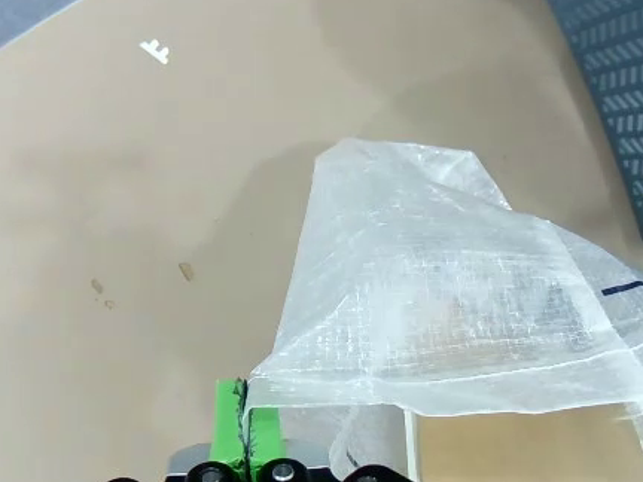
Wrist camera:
Operator: I'd like to know the distance between the spot at pixel (158, 470) and the spot at pixel (433, 162).
A) 10.8 inches B) 4.1 inches C) 6.7 inches
Robot: A) 10.8 inches
Operator: From the camera, how far is the spot at pixel (158, 470)?
A) 13.3 inches B) 8.7 inches
Robot: A) 13.3 inches
Operator: How far does the spot at pixel (279, 115) lie from the point of view of this shot?
A) 7.0 inches B) 12.9 inches
Robot: B) 12.9 inches
Operator: I'm trying to figure out how much farther back the spot at pixel (591, 226) is than the spot at pixel (433, 162). Any idea?
A) 2.3 inches B) 0.6 inches C) 4.4 inches D) 1.2 inches
Robot: A) 2.3 inches
